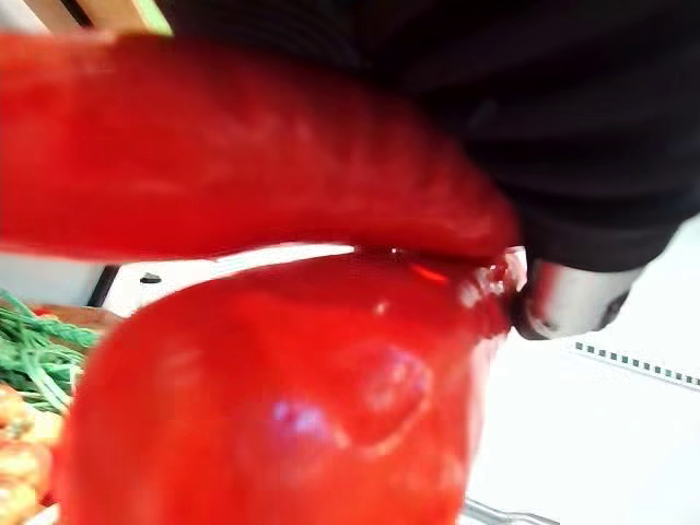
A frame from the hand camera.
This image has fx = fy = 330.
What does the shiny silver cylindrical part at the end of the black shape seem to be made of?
It seems to be made of metal.
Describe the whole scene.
Two big, glossy red forms fill much of the view, and a dark black shape covers the upper right. Behind them is a bright white surface, and leafy greens with some round orange-red produce sit at the lower left.
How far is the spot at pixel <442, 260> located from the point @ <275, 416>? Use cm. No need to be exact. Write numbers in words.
Five centimetres
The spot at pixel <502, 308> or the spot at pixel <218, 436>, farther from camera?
The spot at pixel <502, 308>
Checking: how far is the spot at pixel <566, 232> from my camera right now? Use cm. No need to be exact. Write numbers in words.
Seven centimetres
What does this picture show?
It shows a close-up of large, shiny red shapes next to something black, with a white surface and some produce behind them.
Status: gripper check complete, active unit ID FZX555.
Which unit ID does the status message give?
The active unit ID is FZX555.
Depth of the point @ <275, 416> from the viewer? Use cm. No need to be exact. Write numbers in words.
Five centimetres
